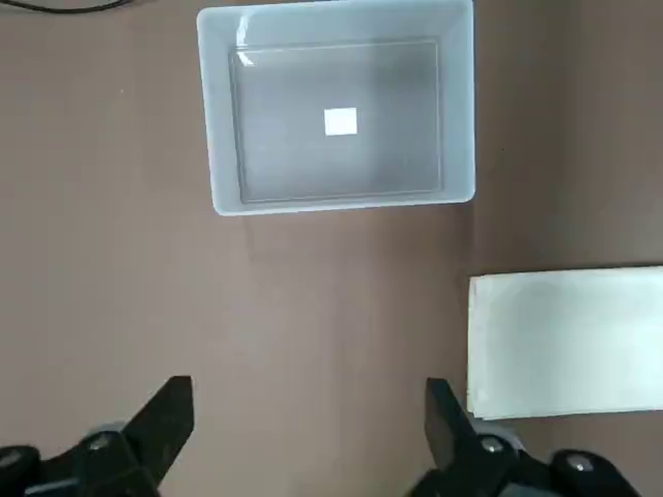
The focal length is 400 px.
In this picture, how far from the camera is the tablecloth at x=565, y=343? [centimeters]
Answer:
The depth of the tablecloth at x=565, y=343 is 61.1 cm.
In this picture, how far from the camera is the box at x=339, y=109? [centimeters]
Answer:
The depth of the box at x=339, y=109 is 57.8 cm.
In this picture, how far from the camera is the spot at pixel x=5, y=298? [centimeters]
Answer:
The depth of the spot at pixel x=5, y=298 is 61.0 cm.
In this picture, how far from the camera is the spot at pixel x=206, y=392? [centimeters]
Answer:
The depth of the spot at pixel x=206, y=392 is 63.2 cm.
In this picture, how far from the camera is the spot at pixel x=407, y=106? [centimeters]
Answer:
The depth of the spot at pixel x=407, y=106 is 57.8 cm.
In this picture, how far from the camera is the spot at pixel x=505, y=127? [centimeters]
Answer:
The depth of the spot at pixel x=505, y=127 is 58.1 cm.
